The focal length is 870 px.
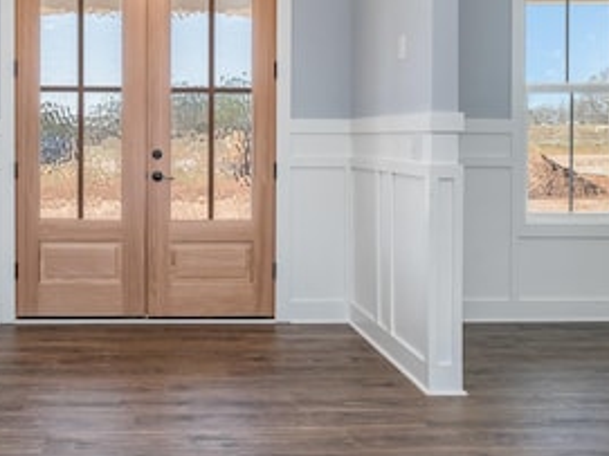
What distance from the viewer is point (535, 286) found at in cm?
560

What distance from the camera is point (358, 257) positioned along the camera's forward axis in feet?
17.1

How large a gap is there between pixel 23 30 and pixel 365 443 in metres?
3.13

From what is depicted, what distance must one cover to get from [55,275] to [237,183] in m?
1.22

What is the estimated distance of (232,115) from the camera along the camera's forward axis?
519 cm

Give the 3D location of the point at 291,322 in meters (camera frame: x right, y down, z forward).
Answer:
(-0.09, 0.55, 5.31)

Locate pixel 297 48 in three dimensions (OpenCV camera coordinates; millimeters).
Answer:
(-43, -1076, 5198)

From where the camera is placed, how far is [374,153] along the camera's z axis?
4.80m

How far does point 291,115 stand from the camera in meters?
5.23

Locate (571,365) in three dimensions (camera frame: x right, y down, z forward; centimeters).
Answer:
(127, 65, 456)

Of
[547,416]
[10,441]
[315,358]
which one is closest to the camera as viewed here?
[10,441]

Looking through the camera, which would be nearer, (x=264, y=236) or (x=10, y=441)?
(x=10, y=441)

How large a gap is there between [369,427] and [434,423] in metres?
0.27

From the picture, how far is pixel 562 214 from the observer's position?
568 centimetres

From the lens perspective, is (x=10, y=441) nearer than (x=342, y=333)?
Yes

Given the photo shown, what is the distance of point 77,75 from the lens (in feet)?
16.4

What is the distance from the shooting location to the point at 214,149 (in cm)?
519

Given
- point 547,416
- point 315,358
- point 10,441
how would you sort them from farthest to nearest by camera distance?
1. point 315,358
2. point 547,416
3. point 10,441

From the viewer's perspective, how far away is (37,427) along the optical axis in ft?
10.6

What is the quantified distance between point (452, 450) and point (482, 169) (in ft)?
8.33

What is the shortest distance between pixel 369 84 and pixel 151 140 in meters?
1.30

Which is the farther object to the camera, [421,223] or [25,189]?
[25,189]

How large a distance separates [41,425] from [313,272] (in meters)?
2.36
